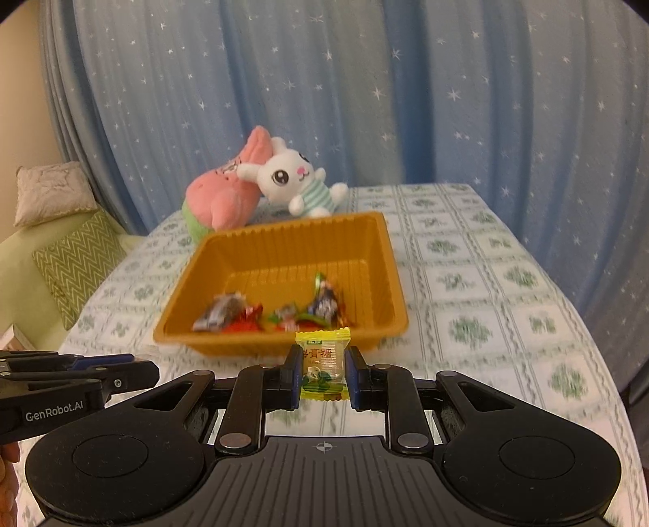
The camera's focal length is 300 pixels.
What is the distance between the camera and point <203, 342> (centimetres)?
roughly 28.5 centimetres

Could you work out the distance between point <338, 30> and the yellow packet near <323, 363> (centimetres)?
roughly 70.4 centimetres

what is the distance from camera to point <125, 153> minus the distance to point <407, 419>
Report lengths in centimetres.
roughly 95.9 centimetres

